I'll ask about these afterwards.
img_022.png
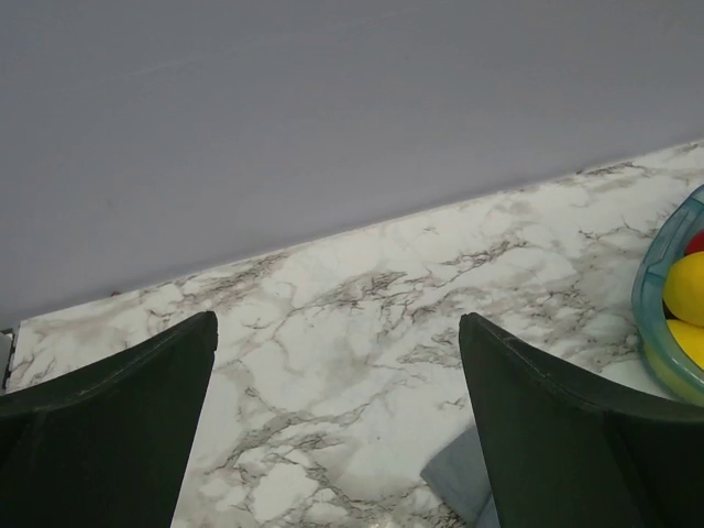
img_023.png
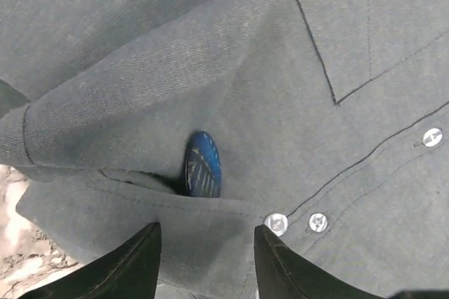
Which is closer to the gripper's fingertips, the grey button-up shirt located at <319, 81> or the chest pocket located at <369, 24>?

The grey button-up shirt.

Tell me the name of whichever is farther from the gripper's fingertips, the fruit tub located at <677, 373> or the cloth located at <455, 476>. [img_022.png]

The fruit tub.

